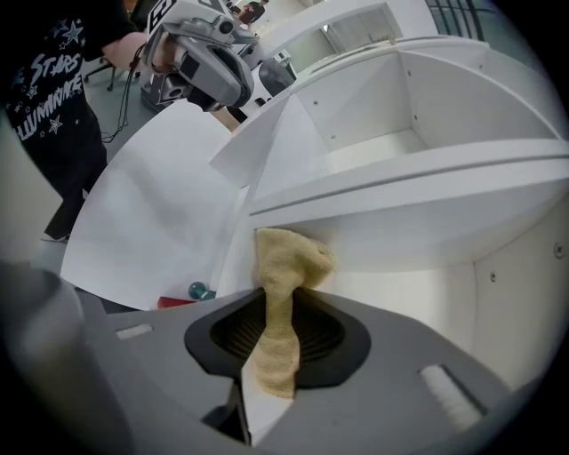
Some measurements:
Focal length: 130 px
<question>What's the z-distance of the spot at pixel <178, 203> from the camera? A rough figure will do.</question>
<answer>19 in</answer>
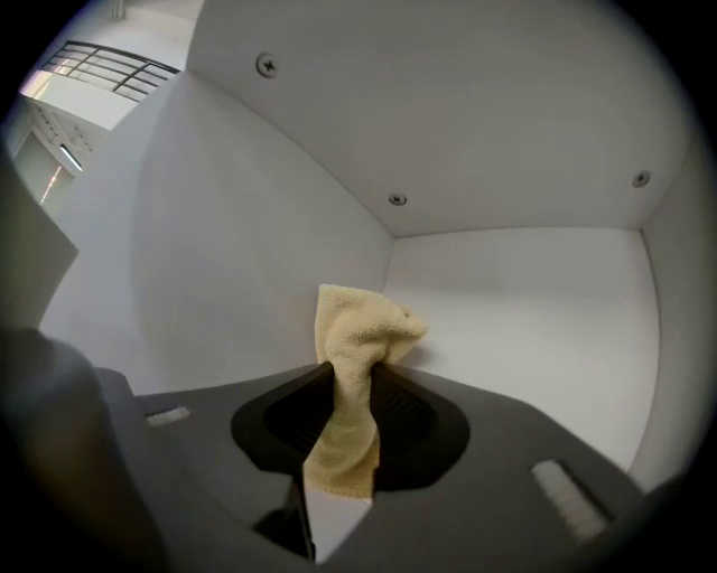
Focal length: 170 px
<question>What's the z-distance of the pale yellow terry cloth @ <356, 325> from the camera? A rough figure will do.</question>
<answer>4 in</answer>
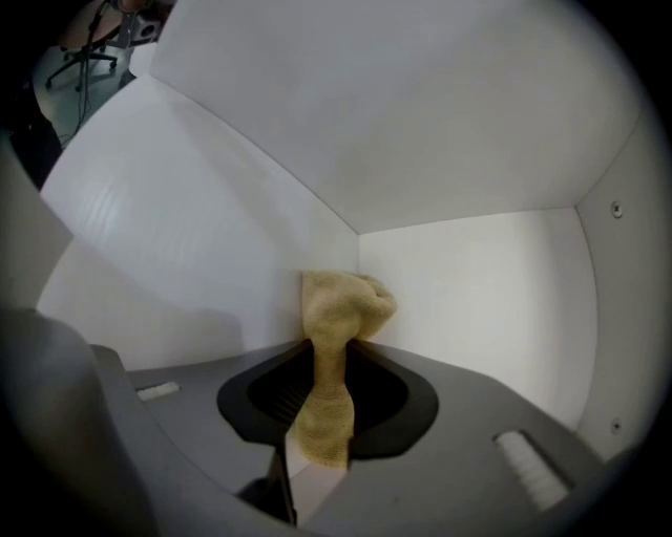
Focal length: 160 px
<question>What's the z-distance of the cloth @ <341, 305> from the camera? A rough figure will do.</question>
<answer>4 in</answer>
